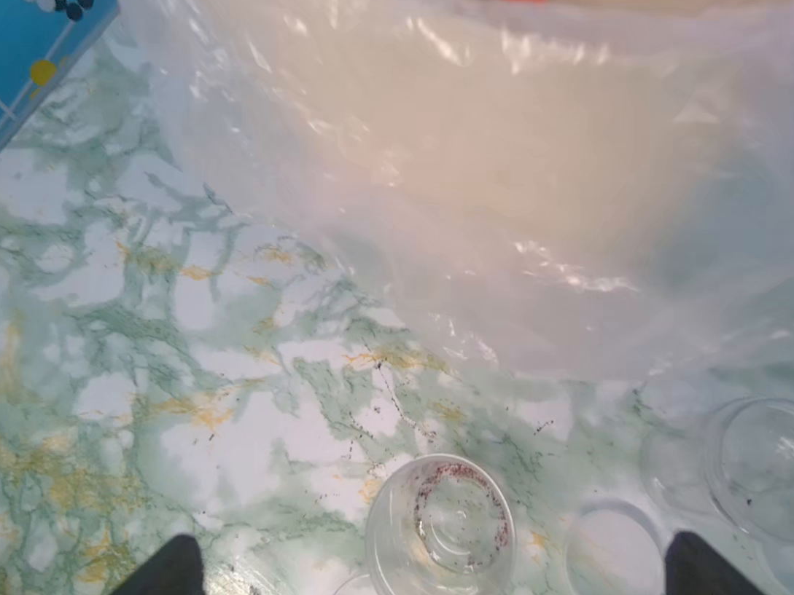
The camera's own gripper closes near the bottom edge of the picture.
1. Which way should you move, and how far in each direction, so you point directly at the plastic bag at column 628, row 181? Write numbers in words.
Forty-one millimetres right, then sixty-one millimetres up
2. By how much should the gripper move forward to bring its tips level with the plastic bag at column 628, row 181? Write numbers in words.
Thirty-four millimetres
